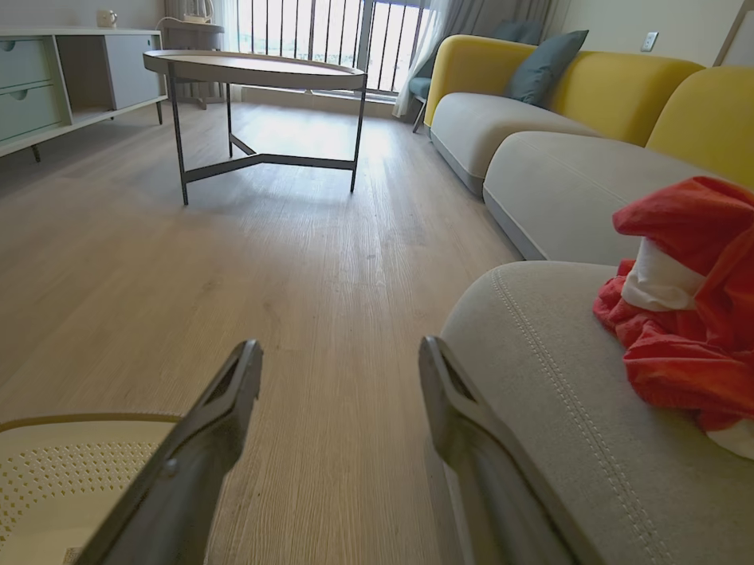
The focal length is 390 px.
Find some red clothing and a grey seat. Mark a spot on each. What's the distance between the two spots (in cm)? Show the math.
Red clothing: pixel (728, 318), depth ~ 26.1 cm
Grey seat: pixel (569, 413), depth ~ 31.9 cm
Gap in the image plane ~ 11.4 cm
Depth gap = 31.9 - 26.1 = 5.8 cm
Distance = sqrt(gap in the image plane**2 + depth gap**2) = sqrt(11.4**2 + 5.8**2) = 12.8 cm
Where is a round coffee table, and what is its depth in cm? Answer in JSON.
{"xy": [253, 67], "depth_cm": 127.8}
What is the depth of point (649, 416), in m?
0.290
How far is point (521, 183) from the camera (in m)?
1.280
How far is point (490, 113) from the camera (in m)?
1.793
